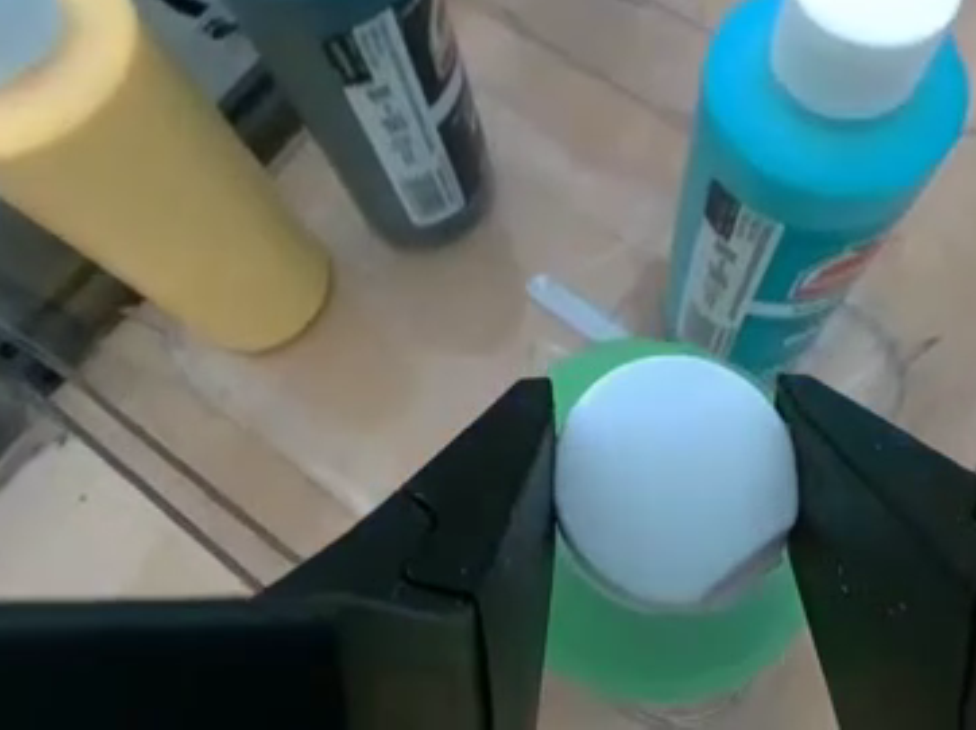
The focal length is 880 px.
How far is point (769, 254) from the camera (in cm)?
18.4
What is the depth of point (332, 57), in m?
0.198
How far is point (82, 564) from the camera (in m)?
0.272
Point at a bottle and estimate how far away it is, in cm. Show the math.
Position in the image: (44, 95)
Edges: (21, 209), (146, 33)
Apparent size = √((146 − 21)² + (209 − 33)²) = 216 px
Actual size ≈ 4.5 cm
Distance from the camera = focal length × actual size / apparent size = 880 × 4.5 / 216 = 18.3 cm
